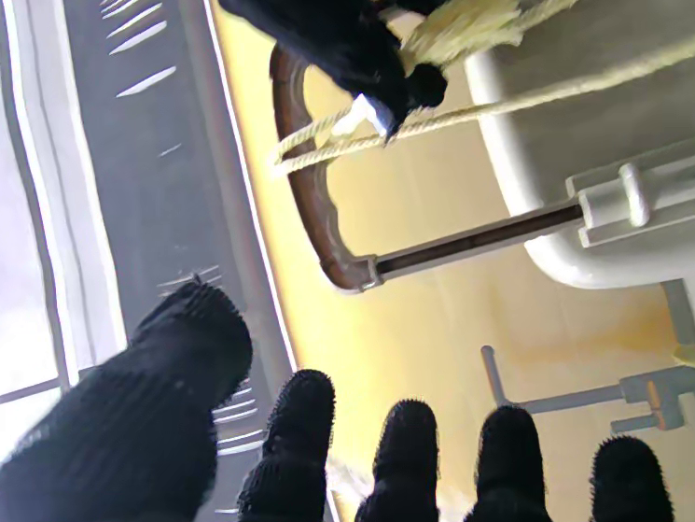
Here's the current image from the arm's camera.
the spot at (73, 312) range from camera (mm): 606
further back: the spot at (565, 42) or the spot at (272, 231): spot at (272, 231)
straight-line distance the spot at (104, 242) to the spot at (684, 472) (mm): 602
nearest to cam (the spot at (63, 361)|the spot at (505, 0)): spot at (505, 0)
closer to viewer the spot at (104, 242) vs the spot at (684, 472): spot at (684, 472)
